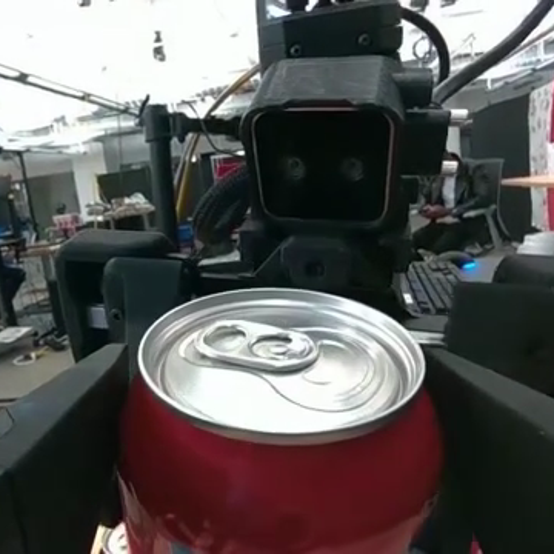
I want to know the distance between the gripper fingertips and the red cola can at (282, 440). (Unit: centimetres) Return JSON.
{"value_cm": 4}
